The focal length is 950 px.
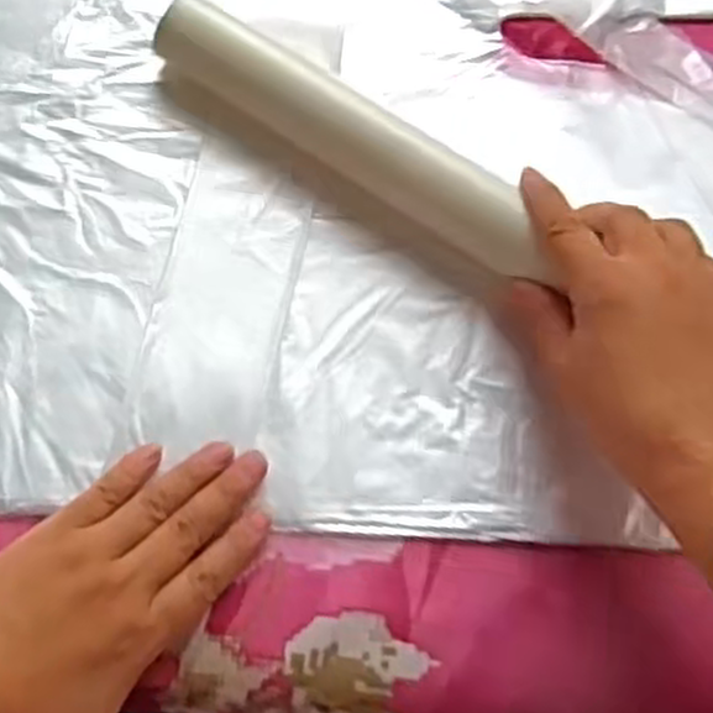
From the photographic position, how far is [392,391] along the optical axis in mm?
454

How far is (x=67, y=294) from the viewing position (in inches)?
17.37

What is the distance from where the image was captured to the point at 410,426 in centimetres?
44.9

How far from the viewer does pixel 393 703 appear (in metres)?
0.428

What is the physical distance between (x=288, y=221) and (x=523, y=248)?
0.359ft

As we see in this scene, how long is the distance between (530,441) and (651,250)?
0.100 m

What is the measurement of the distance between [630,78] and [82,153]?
0.934 feet

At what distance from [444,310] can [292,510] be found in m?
0.118

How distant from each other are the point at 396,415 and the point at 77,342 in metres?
0.149

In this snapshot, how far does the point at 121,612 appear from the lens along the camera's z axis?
39.4cm

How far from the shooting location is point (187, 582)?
408 millimetres

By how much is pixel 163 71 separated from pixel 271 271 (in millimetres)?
124

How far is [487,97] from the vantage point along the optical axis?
0.494 meters

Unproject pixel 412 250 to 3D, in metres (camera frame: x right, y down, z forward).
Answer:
(0.026, -0.052, 0.469)

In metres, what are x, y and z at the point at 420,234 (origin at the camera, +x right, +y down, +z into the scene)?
(0.030, -0.059, 0.464)

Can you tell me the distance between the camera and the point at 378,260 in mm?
471

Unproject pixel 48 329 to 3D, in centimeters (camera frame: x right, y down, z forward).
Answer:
(-14.4, -1.2, 43.6)

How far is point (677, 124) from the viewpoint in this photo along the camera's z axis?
501 millimetres
